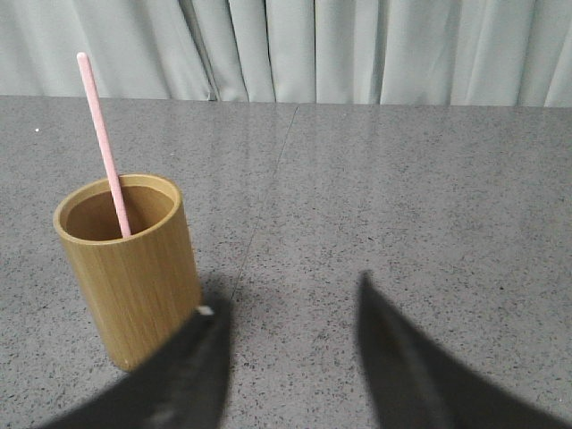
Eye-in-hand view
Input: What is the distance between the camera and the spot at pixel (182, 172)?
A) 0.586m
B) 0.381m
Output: A) 0.586m
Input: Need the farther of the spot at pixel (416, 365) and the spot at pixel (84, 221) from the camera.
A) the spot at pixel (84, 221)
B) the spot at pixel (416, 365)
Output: A) the spot at pixel (84, 221)
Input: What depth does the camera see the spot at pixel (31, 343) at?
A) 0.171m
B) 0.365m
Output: B) 0.365m
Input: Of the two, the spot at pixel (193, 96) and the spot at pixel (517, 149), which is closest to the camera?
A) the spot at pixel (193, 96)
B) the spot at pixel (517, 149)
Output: B) the spot at pixel (517, 149)
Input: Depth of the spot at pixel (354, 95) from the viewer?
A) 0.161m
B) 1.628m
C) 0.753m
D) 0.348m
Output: C) 0.753m
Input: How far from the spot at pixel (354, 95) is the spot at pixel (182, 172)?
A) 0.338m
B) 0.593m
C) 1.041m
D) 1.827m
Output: A) 0.338m
